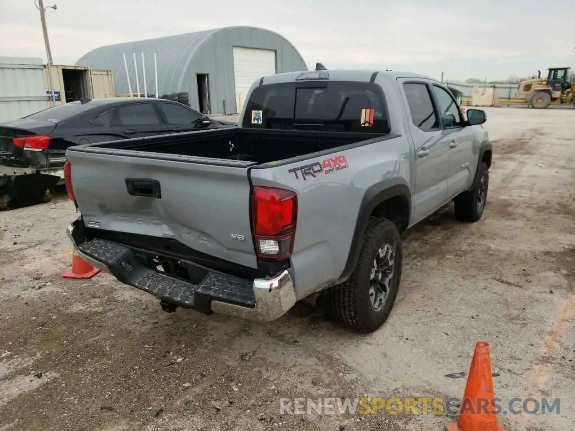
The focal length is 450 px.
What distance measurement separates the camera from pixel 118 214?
308cm

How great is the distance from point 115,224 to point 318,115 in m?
2.04

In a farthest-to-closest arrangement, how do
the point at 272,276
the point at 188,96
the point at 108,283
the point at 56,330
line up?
the point at 188,96
the point at 108,283
the point at 56,330
the point at 272,276

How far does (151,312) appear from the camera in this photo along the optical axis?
3.86 m

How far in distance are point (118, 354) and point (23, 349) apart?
28.9 inches

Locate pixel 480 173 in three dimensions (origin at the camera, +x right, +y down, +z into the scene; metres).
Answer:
(2.47, -0.54, 5.79)

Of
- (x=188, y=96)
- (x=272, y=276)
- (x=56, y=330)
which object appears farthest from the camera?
(x=188, y=96)

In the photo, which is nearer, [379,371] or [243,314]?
[243,314]

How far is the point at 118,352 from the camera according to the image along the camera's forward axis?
327 cm

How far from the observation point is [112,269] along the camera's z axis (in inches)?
118

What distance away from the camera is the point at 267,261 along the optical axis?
2.46m

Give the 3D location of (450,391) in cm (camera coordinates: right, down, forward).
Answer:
(99, 108, 276)

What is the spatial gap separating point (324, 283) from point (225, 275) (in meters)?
0.60

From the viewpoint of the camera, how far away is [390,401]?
2703mm

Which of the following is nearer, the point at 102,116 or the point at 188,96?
the point at 102,116

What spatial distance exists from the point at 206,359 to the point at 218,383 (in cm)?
30

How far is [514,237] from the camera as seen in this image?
5.55 meters

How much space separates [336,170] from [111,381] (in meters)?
2.00

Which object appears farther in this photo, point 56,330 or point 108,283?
point 108,283

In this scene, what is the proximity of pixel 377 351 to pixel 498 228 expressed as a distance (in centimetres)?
356

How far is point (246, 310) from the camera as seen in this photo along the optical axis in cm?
249

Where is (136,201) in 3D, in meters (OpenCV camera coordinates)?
(-0.97, -0.09, 2.89)

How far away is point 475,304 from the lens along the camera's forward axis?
3.84 meters
